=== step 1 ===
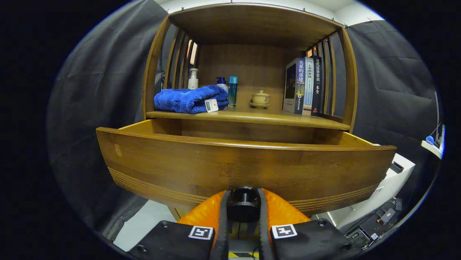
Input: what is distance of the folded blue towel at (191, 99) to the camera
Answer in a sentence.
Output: The z-distance from the camera to the folded blue towel at (191, 99) is 11.1 inches.
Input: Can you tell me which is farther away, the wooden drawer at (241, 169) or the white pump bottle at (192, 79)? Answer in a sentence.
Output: Of the wooden drawer at (241, 169) and the white pump bottle at (192, 79), the one sitting further away is the white pump bottle.
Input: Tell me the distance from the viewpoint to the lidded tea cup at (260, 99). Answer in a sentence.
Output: The distance between the lens and the lidded tea cup at (260, 99) is 21.5 inches.
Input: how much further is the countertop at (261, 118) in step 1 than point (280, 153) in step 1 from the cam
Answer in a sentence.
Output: The depth gap between point (280, 153) in step 1 and the farther countertop at (261, 118) in step 1 is 5.7 inches.
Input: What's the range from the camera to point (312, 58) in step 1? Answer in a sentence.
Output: The distance from the camera to point (312, 58) in step 1 is 14.8 inches.
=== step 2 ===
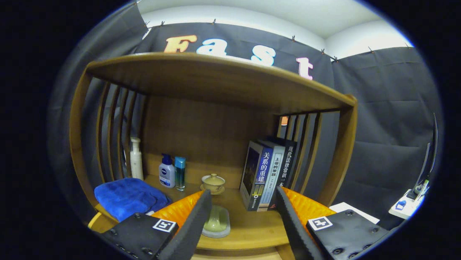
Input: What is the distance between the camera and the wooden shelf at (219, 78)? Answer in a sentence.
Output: The camera depth at the wooden shelf at (219, 78) is 9.1 inches.
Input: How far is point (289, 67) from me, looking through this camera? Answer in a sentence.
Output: In camera coordinates, point (289, 67) has a depth of 36.6 inches.
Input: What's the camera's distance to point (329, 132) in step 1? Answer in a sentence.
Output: The depth of point (329, 132) in step 1 is 13.0 inches.
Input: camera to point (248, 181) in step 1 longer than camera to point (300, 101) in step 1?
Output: no
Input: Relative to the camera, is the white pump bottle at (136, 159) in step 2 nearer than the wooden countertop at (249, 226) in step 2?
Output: no
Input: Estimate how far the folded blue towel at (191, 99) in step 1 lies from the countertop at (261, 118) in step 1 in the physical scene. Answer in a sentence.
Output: distance from the countertop at (261, 118) in step 1 to the folded blue towel at (191, 99) in step 1 is roughly 6.3 inches
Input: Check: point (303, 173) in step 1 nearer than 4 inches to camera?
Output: no
